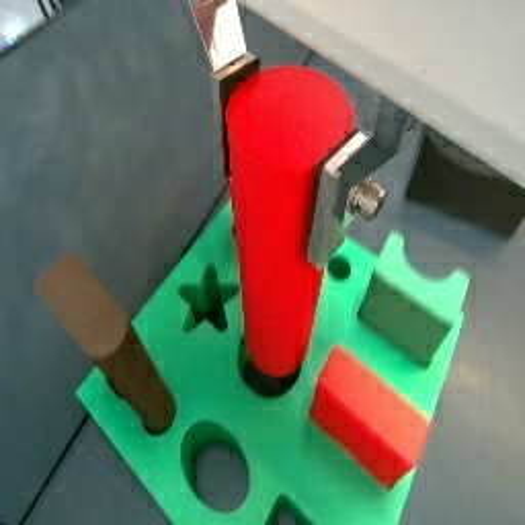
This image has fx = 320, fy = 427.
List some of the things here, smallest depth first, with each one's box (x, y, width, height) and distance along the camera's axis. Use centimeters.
brown peg: [37, 254, 139, 181], 16.9 cm
red rectangular block: [310, 347, 119, 141], 18.7 cm
green notched block: [361, 232, 109, 133], 22.7 cm
green board with holes: [78, 205, 385, 320], 29.6 cm

